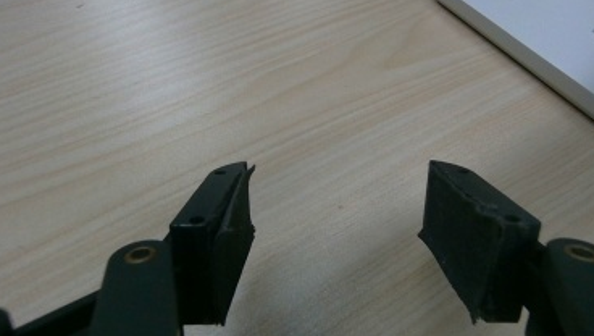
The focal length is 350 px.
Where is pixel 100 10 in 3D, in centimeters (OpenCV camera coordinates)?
(-12.3, -9.9, 22.2)

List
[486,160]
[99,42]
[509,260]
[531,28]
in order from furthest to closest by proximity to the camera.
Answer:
[99,42]
[531,28]
[486,160]
[509,260]

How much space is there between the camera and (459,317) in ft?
0.364

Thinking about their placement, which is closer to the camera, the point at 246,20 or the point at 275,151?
the point at 275,151

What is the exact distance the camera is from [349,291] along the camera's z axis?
0.383 ft

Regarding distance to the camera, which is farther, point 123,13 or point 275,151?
point 123,13

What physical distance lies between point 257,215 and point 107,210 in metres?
0.058

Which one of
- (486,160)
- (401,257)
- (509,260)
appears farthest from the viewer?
(486,160)

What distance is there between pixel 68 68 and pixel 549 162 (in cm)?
23.9

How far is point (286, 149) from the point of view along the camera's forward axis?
153 millimetres

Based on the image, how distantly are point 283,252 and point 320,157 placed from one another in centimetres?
4.5

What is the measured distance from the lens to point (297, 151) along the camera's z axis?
0.152 m

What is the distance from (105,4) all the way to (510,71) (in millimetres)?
247

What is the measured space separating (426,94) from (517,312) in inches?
4.80

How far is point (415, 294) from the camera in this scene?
115mm

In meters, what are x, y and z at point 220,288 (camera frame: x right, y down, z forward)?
(-0.016, 0.025, 0.074)

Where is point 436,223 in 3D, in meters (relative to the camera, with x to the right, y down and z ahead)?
(0.038, 0.015, 0.093)

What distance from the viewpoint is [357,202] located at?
136 mm

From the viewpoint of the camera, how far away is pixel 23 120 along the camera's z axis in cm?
16.6

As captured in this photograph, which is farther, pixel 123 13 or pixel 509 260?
pixel 123 13

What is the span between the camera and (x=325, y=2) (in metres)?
0.223

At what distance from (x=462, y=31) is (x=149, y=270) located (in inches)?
8.33

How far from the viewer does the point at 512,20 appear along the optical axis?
185mm
